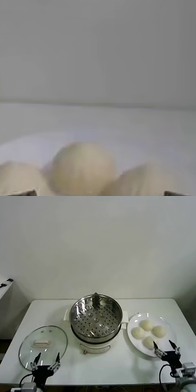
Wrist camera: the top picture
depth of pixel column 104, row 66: 57.0 centimetres
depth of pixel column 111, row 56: 56.3 centimetres
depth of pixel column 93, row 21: 54.5 centimetres
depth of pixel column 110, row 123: 60.9 centimetres
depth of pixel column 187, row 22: 54.4 centimetres
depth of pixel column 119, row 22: 54.5 centimetres
